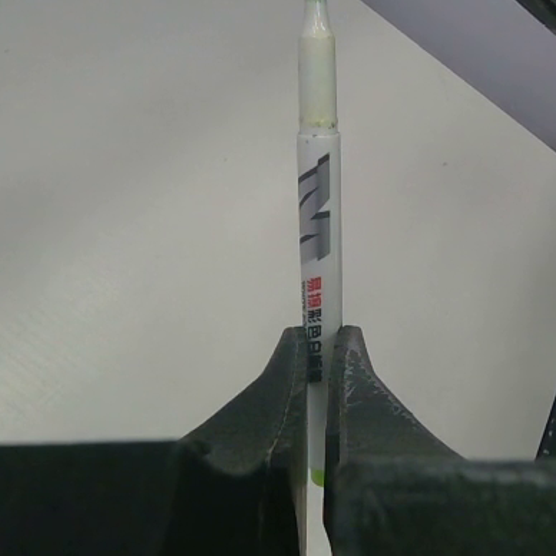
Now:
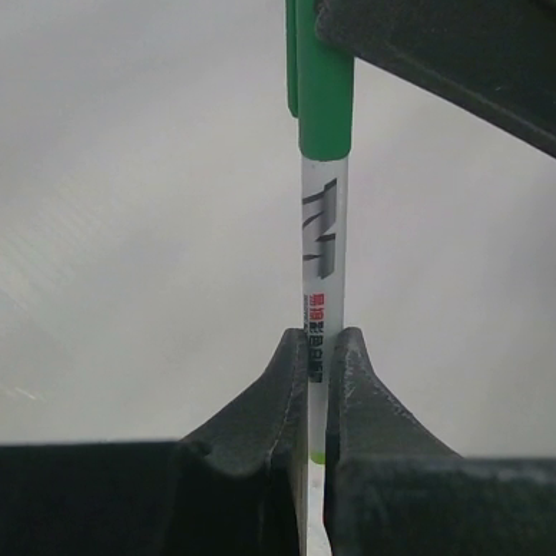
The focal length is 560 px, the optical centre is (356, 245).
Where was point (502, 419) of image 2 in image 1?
hidden
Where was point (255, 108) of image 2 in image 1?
[181, 193]
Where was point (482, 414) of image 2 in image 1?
hidden
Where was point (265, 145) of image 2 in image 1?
[192, 226]
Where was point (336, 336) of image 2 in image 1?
on the gripper
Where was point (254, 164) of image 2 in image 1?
[181, 246]
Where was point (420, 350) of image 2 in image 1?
hidden
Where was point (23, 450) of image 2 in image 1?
on the gripper
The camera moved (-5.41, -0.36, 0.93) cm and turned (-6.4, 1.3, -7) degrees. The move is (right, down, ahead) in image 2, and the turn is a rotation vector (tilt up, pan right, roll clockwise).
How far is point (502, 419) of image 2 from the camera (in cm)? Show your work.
Same point in image 1: hidden, so can't triangulate
Depth ~ 35.1 cm
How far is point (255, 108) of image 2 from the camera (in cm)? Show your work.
Same point in image 1: (181, 193)
Lens distortion: small
Corrected for the turn = (181, 193) rotated by (6.4, -1.3, 7) degrees = (175, 106)
Disparity in x = 175 - 255 = -80 px
Pixels from centre = 175 - 356 = -181 px
Depth = (focal length * move right - pixels from centre * move ahead) / disparity = (560 * (-5.41) - (-181) * 0.93) / (-80) = (-3029.6 - (-168.33)) / (-80) = -2861.27 / (-80) = 35.8 cm
